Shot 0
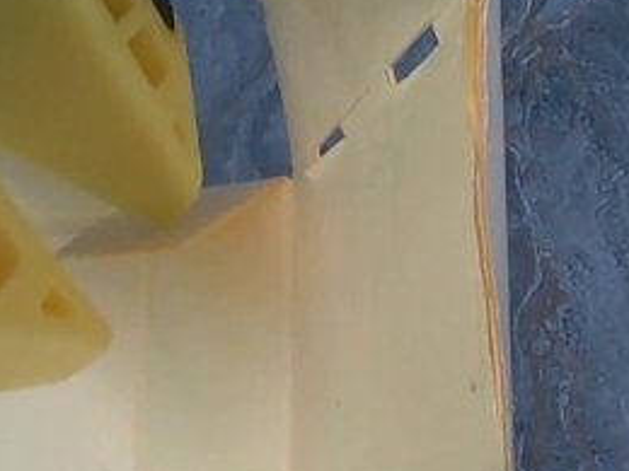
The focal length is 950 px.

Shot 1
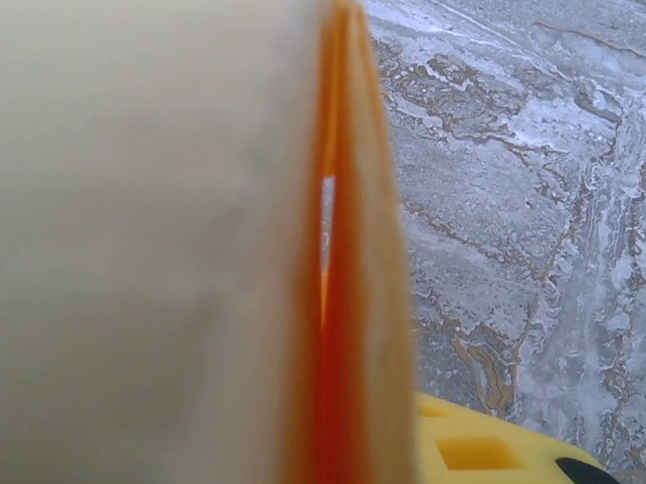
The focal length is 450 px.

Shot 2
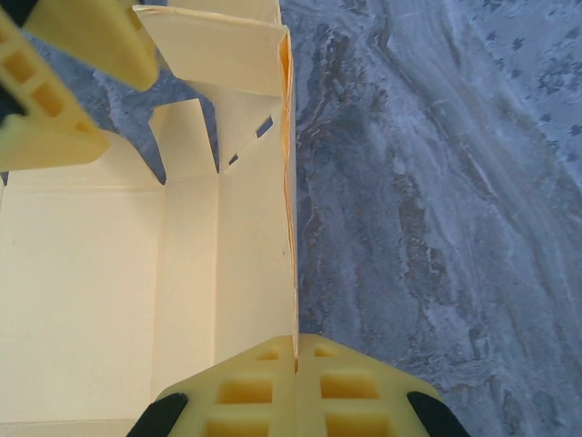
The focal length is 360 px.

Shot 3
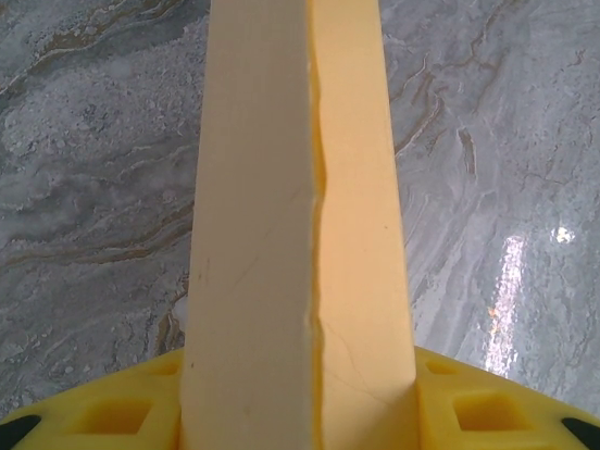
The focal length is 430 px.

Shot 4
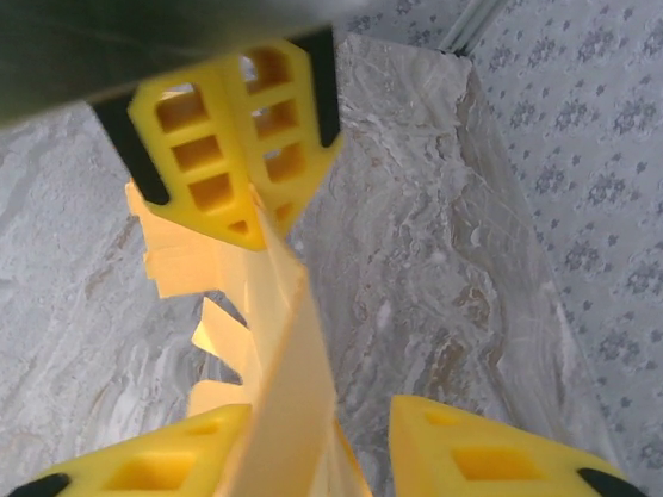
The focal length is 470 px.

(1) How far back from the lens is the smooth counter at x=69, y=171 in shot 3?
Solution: 19.2 cm
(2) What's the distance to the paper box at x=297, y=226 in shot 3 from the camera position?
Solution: 6.7 cm
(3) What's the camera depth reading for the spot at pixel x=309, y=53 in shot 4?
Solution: 9.9 cm
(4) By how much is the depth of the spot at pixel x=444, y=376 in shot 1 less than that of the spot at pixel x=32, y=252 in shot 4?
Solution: 23.3 cm
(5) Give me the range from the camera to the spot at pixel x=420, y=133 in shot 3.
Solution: 21.1 cm
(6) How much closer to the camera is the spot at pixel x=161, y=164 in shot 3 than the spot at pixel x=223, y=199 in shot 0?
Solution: 4.0 cm
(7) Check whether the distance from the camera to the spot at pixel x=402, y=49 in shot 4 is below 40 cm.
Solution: no
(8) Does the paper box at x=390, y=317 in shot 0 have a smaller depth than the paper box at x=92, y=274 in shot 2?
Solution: yes
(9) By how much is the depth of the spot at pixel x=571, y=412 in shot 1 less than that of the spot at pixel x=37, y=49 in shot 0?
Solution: 2.8 cm
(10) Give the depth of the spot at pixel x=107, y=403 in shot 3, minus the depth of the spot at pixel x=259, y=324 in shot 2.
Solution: -6.9 cm
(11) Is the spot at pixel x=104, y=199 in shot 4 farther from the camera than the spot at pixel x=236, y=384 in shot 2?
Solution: yes
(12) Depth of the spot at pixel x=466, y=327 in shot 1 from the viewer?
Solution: 16.4 cm
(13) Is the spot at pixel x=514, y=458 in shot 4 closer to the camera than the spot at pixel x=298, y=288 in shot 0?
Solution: yes
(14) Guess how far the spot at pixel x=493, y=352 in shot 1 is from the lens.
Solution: 16.2 cm
